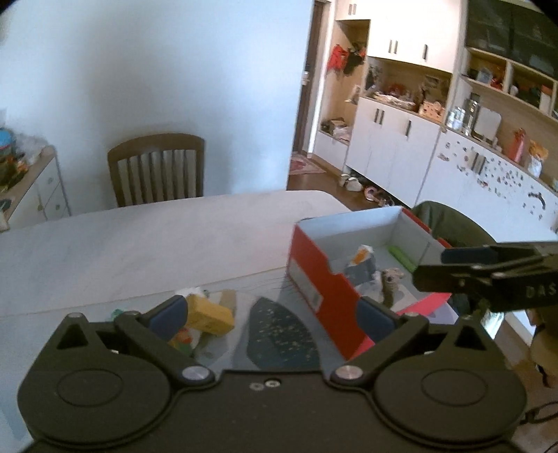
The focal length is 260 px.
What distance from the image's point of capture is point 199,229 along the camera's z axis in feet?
1.802

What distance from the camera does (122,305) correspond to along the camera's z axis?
362 millimetres

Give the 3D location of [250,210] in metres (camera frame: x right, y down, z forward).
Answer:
(-0.057, -0.067, 0.634)

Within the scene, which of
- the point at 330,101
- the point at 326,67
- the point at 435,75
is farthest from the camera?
the point at 330,101

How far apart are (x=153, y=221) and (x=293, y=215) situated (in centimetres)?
33.5

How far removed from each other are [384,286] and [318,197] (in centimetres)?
40.8

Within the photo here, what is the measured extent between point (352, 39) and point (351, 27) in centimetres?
16.4

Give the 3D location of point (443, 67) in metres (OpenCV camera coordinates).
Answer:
(1.323, -1.335, 1.377)

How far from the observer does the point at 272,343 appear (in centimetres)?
35.4

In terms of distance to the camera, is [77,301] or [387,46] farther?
[387,46]

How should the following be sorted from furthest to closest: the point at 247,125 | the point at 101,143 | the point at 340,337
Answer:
1. the point at 247,125
2. the point at 101,143
3. the point at 340,337

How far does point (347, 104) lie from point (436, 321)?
2940mm

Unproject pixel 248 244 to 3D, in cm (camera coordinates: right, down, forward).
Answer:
(-5.4, 1.3, 53.2)

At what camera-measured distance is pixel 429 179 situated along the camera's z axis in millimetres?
1820

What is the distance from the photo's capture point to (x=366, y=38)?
2223 mm

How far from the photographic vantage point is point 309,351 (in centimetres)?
34.9

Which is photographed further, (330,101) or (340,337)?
(330,101)

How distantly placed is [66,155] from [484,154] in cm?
252.7

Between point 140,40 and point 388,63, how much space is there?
2344mm

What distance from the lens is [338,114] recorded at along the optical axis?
9.626 ft

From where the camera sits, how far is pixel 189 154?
111.3 centimetres

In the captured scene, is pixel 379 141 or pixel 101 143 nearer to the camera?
pixel 101 143

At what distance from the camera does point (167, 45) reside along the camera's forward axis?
2.772 feet
